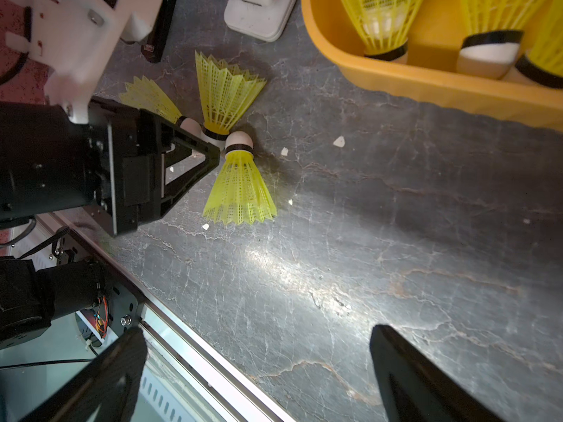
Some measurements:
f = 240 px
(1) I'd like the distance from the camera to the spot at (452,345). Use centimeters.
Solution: About 18.3cm
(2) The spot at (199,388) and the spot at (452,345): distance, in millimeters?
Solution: About 255mm
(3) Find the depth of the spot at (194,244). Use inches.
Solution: About 10.4in
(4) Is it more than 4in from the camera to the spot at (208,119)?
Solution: Yes
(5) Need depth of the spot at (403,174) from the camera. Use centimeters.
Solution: About 18.8cm
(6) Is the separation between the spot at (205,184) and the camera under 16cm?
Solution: No
